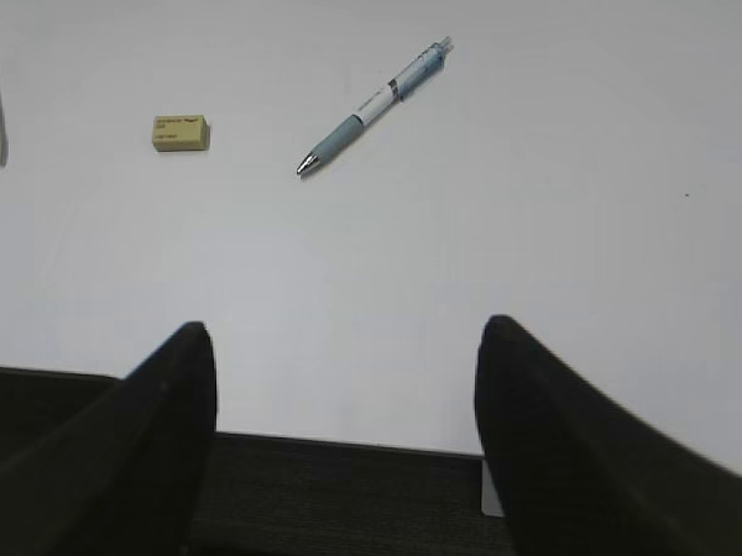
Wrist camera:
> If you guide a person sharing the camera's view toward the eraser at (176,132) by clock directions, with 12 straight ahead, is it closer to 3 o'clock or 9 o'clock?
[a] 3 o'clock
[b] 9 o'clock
[b] 9 o'clock
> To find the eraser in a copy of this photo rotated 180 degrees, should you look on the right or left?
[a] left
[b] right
[b] right
